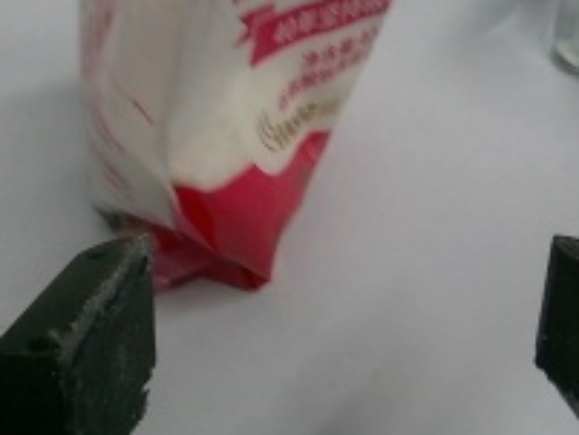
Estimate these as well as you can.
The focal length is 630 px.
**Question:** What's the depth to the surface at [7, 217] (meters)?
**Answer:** Its depth is about 0.189 m.

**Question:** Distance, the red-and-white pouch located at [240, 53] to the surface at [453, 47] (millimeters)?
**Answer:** That's roughly 186 mm.

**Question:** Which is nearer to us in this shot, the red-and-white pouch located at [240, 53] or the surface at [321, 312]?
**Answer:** The red-and-white pouch located at [240, 53] is the nearer one.

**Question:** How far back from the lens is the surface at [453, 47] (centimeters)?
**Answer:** About 29.1 cm from the camera.

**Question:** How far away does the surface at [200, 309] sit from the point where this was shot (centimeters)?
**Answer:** The depth is 18.0 cm.

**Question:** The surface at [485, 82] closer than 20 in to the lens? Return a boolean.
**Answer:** True

